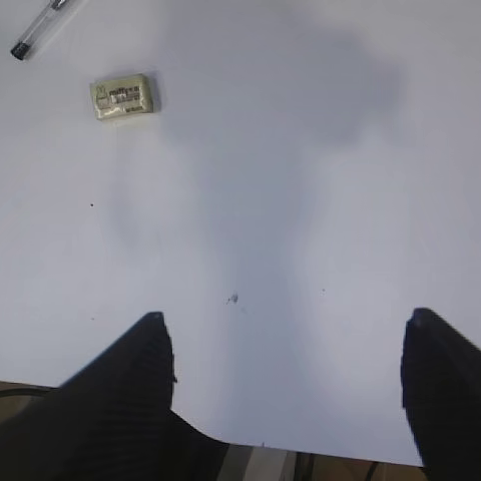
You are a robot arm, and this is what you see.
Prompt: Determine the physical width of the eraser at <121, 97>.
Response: roughly 2.3 centimeters

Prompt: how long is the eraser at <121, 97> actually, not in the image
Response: roughly 3.5 centimeters

